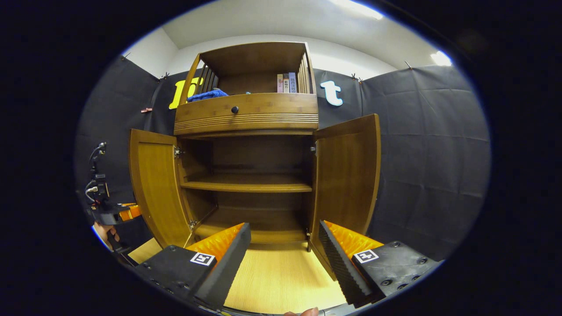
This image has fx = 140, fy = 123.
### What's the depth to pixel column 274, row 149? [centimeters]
84.3 centimeters.

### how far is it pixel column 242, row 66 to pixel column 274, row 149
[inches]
26.0 inches.

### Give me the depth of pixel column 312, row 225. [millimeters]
474 millimeters.

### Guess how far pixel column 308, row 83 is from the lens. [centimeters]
54.4 centimeters.

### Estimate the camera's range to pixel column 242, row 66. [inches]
26.6 inches.

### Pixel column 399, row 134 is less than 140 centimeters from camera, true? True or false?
True.

